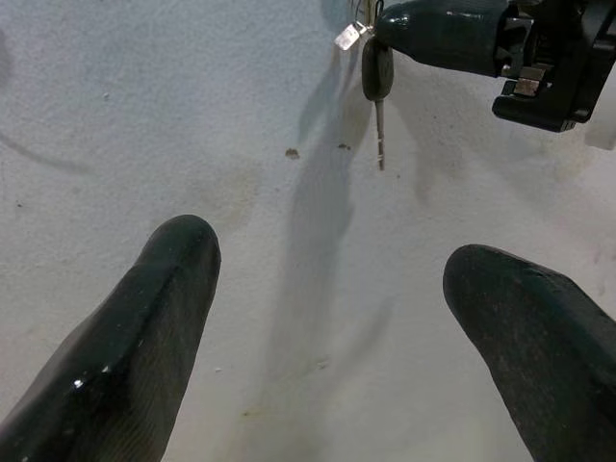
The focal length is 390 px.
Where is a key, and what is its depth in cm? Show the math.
Position in the image: (377, 58)
Edges: (377, 39), (377, 164)
Apparent span = 164 - 39 = 125 px
True span ≈ 7.8 cm
Distance = focal length × true span / apparent span = 390 × 7.8 / 125 = 24.3 cm
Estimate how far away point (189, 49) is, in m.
0.21
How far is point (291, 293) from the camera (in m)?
0.29
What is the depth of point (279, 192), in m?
0.26
